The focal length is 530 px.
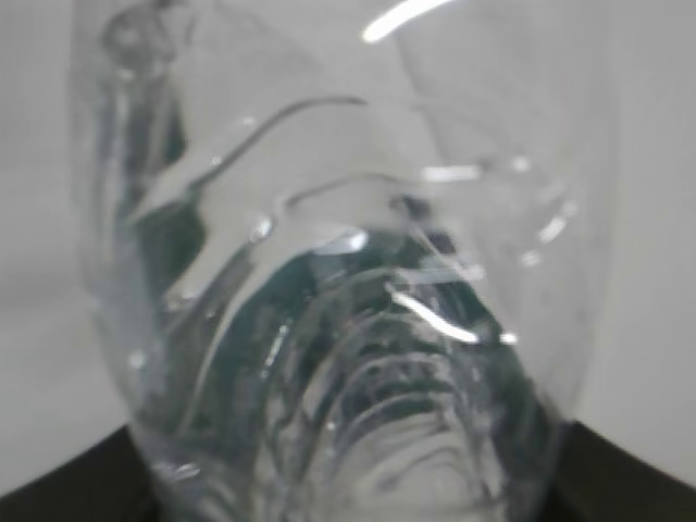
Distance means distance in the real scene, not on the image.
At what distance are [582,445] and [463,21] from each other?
0.306 meters

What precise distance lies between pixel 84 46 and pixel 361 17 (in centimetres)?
15.9

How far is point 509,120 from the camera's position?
348 mm

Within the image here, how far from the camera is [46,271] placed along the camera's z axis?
8.32 inches

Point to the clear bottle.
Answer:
(336,325)

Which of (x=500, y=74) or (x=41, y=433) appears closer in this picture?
(x=41, y=433)

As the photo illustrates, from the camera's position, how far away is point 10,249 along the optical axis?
203mm

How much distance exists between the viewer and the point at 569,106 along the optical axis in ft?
1.145

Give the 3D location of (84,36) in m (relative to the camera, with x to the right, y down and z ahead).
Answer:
(-0.129, -0.099, 0.260)

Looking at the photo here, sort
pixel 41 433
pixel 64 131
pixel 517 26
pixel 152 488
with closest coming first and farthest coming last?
pixel 152 488, pixel 41 433, pixel 64 131, pixel 517 26

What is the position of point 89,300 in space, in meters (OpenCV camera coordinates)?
(-0.108, 0.025, 0.222)

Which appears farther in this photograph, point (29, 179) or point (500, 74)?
point (500, 74)

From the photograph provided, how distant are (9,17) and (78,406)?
6.57 inches

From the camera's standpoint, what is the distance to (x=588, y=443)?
0.250 feet

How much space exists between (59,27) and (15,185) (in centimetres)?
8.6

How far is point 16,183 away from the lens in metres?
0.213

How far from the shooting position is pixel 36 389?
19.6cm

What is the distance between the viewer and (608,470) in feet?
0.225
